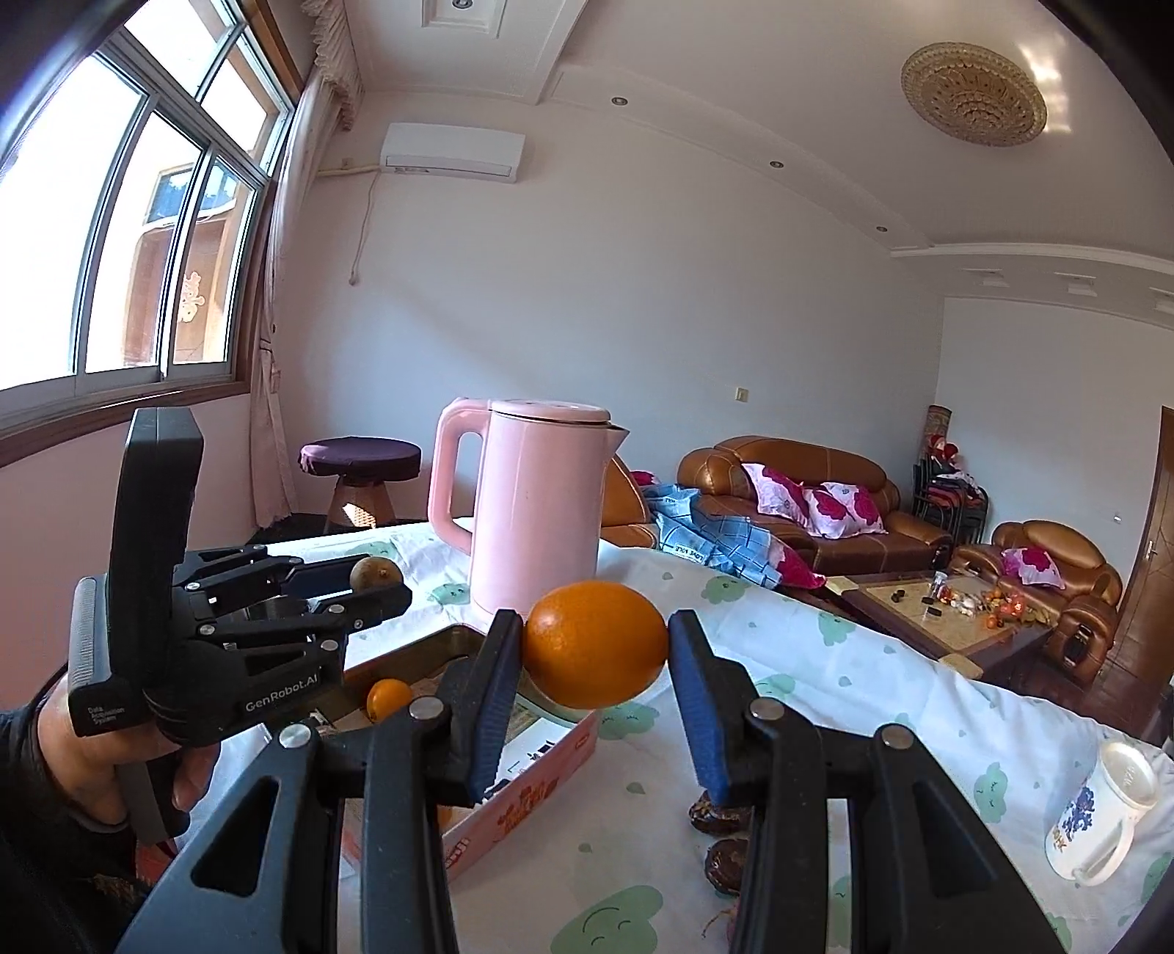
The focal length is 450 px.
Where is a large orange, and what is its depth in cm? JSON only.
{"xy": [596, 641], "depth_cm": 10.7}
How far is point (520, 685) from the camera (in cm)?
34.2
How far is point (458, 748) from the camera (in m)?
0.07
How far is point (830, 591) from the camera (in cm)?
156.6
